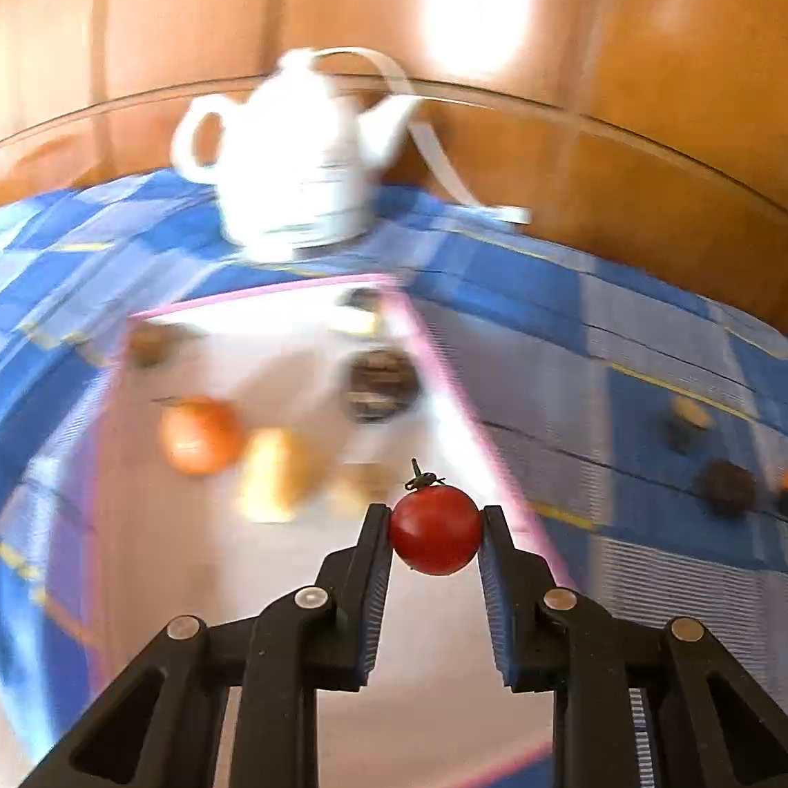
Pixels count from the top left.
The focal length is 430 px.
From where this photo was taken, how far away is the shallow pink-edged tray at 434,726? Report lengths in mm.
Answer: 134mm
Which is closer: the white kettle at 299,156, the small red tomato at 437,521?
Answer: The small red tomato
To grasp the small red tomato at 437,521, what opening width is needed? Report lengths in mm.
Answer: 24mm
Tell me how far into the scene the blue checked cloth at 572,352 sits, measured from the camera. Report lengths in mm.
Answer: 324mm
